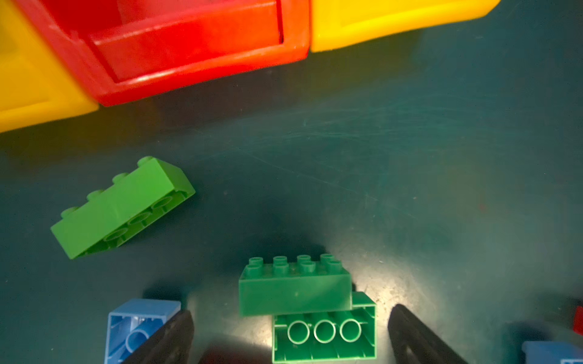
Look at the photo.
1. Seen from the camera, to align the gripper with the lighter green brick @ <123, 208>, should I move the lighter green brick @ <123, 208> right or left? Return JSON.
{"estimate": "right"}
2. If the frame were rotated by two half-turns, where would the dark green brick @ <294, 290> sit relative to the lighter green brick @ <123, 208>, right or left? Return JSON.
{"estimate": "right"}
